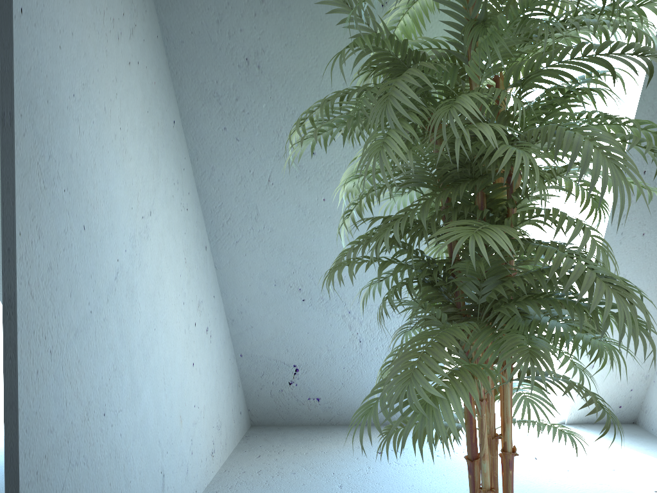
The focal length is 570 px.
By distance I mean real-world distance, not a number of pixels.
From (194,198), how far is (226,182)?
0.49 ft

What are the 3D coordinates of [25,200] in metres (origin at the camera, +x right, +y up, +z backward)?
(-0.66, 0.10, -1.24)

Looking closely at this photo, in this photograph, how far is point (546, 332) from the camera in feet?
4.11

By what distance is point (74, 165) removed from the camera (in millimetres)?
1454

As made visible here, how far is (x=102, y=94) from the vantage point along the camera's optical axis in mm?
1618

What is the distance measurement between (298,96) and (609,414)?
1527 mm

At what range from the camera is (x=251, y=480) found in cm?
255

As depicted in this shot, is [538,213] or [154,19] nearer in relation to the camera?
[538,213]

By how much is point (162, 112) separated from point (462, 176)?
119cm

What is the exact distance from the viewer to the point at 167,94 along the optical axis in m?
2.15

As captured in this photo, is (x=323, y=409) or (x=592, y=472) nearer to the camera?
(x=592, y=472)

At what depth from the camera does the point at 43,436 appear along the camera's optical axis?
1.29 m

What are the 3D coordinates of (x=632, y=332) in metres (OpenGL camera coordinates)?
(0.59, -0.17, -1.10)

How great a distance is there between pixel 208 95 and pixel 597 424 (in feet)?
9.05

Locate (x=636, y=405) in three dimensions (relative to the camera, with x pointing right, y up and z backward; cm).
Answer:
(171, -88, -316)

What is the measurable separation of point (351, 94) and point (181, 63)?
920 millimetres

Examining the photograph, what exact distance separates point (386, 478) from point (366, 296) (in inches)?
47.3

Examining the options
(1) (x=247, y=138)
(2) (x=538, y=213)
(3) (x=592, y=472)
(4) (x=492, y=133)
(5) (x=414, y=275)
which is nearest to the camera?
(4) (x=492, y=133)

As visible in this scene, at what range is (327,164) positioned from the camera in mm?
2379

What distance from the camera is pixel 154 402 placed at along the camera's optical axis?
1.93m

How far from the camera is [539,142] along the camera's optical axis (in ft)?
4.70

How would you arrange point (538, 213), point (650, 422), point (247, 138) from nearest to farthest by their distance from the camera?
point (538, 213), point (247, 138), point (650, 422)

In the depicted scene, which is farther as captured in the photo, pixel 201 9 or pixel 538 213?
pixel 201 9
